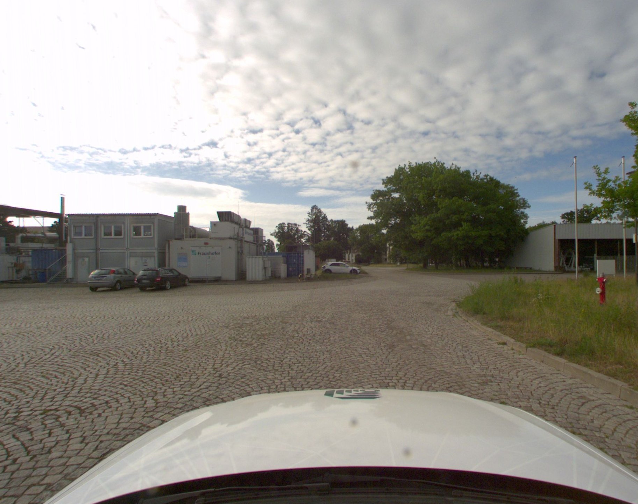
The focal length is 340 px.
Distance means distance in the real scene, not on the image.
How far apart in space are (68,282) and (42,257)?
560 centimetres

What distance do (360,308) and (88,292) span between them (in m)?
20.1

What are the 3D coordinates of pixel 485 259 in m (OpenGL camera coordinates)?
(25.61, -1.05, -49.81)

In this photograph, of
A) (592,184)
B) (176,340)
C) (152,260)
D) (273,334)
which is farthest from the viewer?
(152,260)

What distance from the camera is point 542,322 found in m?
7.30

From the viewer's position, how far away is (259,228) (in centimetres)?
3948

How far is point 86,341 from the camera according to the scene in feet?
22.6

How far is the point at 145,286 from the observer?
21957mm

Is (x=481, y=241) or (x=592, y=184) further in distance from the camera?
(x=481, y=241)

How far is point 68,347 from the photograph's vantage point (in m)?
6.47

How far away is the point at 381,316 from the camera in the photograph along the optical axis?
10058mm

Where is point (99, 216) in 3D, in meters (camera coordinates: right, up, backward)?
(-18.15, 2.86, -30.25)

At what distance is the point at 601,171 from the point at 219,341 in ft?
30.8

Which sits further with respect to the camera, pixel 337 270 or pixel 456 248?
pixel 456 248

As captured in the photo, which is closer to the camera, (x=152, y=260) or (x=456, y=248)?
(x=152, y=260)

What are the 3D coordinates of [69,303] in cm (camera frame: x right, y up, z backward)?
(-1084, -224, -1589)

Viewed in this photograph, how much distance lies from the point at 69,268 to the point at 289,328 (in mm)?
29596

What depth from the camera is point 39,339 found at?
23.8 ft

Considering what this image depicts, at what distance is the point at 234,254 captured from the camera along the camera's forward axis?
29661mm

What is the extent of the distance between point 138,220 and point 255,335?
1055 inches

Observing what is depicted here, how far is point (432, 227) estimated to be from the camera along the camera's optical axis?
43.8 metres

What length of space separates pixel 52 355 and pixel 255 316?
4.72m

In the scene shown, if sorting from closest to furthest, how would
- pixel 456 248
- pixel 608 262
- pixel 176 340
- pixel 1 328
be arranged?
pixel 176 340
pixel 1 328
pixel 608 262
pixel 456 248
